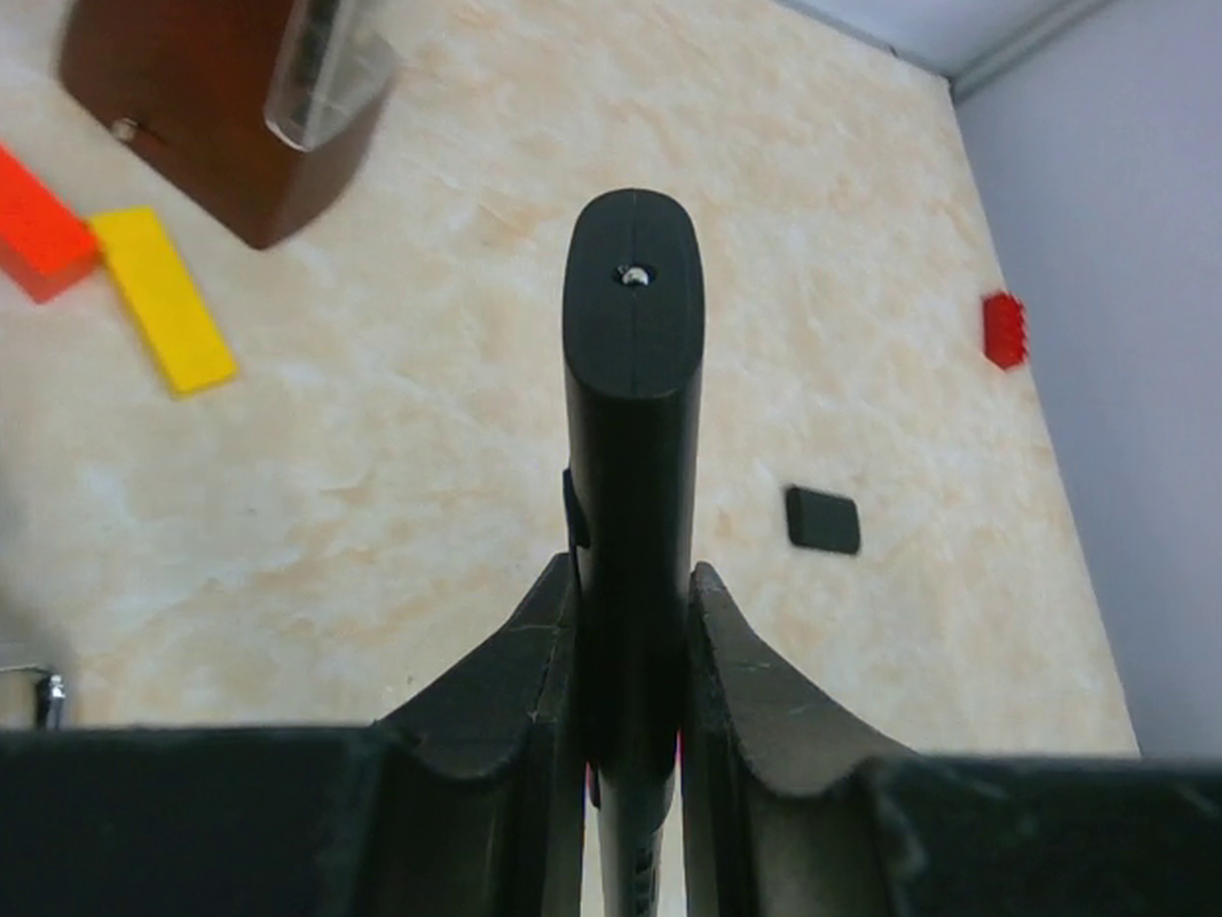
Let's figure out how wide the yellow block at pixel (146, 264) is. Measure in millimetres.
approx. 26mm
what's the real distance the brown metronome at pixel (233, 87) to the yellow block at pixel (146, 264)
Measure in millimetres.
approx. 76mm
depth of the brown metronome at pixel (233, 87)
Measure in millimetres.
approx. 309mm
What's the end-to-end length of the yellow block at pixel (146, 264)? Measure in millimetres.
approx. 75mm
